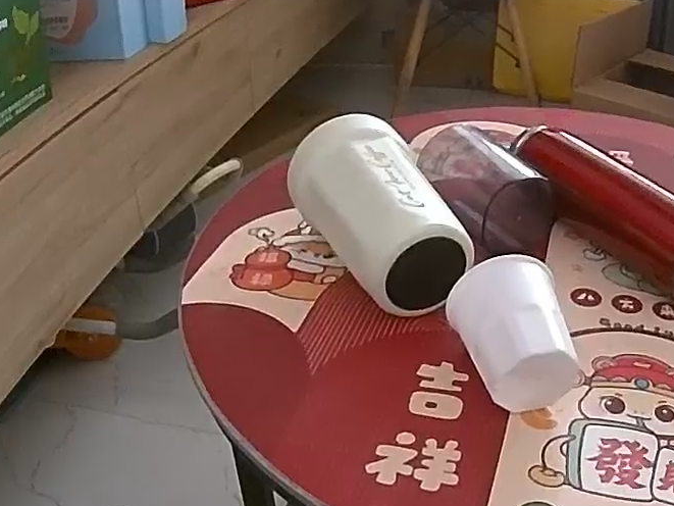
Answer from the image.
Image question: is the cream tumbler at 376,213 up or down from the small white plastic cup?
up
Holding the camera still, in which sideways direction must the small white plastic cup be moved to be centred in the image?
left
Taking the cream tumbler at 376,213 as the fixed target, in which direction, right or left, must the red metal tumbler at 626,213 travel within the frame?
left
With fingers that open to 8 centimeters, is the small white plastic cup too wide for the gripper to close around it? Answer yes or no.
no
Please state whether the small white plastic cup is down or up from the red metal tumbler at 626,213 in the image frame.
down
